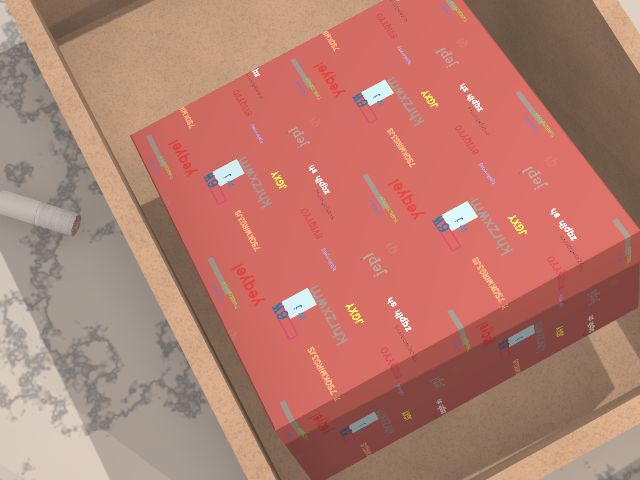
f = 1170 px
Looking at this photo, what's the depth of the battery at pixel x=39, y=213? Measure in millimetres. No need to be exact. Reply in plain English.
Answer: The estimated depth of the battery at pixel x=39, y=213 from the camera is 698mm.
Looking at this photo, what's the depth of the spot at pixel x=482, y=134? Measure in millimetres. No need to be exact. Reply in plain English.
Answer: The estimated depth of the spot at pixel x=482, y=134 from the camera is 587mm.
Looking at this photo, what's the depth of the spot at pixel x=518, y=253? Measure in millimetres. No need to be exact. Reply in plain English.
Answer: The estimated depth of the spot at pixel x=518, y=253 from the camera is 551mm.
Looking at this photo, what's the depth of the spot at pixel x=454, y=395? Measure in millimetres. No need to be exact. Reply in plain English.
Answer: The estimated depth of the spot at pixel x=454, y=395 from the camera is 597mm.
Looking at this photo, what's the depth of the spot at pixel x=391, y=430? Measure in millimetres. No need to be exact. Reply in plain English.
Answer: The estimated depth of the spot at pixel x=391, y=430 from the camera is 596mm.
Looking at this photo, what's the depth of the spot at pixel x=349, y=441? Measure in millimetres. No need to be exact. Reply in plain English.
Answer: The estimated depth of the spot at pixel x=349, y=441 from the camera is 583mm.
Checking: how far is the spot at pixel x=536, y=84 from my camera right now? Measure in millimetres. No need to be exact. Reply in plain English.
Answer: The spot at pixel x=536, y=84 sits 687mm from the camera.
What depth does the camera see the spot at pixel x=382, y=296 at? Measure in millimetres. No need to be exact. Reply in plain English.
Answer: By my estimate, the spot at pixel x=382, y=296 is 555mm from the camera.
